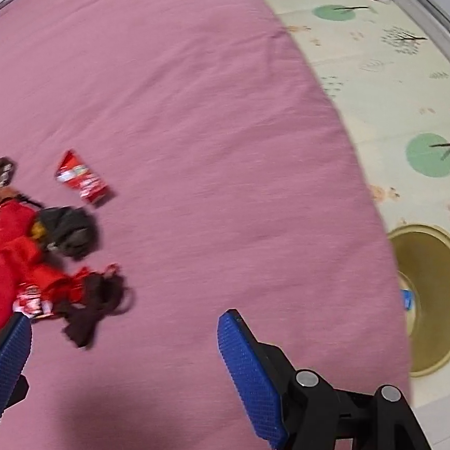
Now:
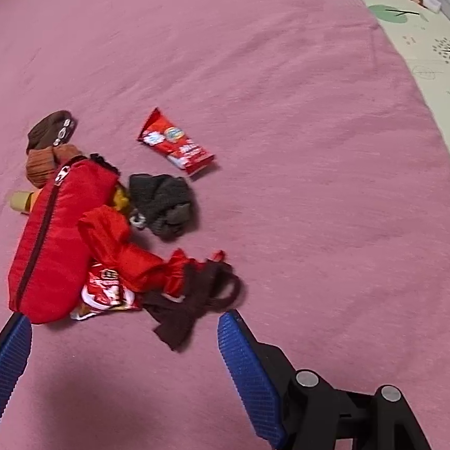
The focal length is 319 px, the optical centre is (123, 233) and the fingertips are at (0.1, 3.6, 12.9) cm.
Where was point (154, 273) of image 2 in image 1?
[59, 287]
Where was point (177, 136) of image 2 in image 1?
[82, 172]
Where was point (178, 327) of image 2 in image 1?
[81, 329]
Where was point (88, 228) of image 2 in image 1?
[10, 254]
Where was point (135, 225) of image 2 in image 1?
[53, 249]
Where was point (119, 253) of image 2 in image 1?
[32, 273]
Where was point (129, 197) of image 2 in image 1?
[45, 226]
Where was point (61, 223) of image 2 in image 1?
out of view
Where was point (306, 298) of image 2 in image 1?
[185, 299]
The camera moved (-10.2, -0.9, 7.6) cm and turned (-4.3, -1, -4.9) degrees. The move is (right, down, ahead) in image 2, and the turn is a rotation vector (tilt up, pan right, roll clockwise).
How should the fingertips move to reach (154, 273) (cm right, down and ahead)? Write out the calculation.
Same point in image 1: (59, 287)
Lens distortion: small
Corrected for the turn = (59, 287) rotated by (4.3, 1, 4.9) degrees = (62, 257)
Disparity in x = 62 − 154 = -92 px
Pixels from centre = 62 − 123 = -61 px
Depth = (focal length × move right − pixels from centre × move ahead) ÷ disparity = (319 × (-10.2) − (-61) × 7.6) ÷ (-92) = (-3253.8 − (-463.6)) ÷ (-92) = -2790.2 ÷ (-92) = 30.3 cm
Right of the camera = (x − centre x) × depth ÷ focal length = (154 − 123) × 30.3 ÷ 319 = 2.9 cm
Down from the camera = (y − centre y) × depth ÷ focal length = (273 − 233) × 30.3 ÷ 319 = 3.8 cm
Offset = (right, down, depth) − fingertips = (2.9, 3.8, 30.3) − (0.1, 3.6, 12.9) = (2.8, 0.2, 17.4) cm
Is that point where the fingertips would close? no
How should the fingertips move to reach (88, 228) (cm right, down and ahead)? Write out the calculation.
Same point in image 1: (10, 254)
Lens distortion: too large to triangulate
Depth ≈ 31.1 cm
Right of the camera = (x − centre x) × depth ÷ focal length = (88 − 123) × 31.1 ÷ 319 = -3.4 cm
Down from the camera = (y − centre y) × depth ÷ focal length = (228 − 233) × 31.1 ÷ 319 = -0.5 cm
Offset = (right, down, depth) − fingertips = (-3.4, -0.5, 31.1) − (0.1, 3.6, 12.9) = (-3.5, -4.1, 18.2) cm
Is that point where the fingertips would close? no
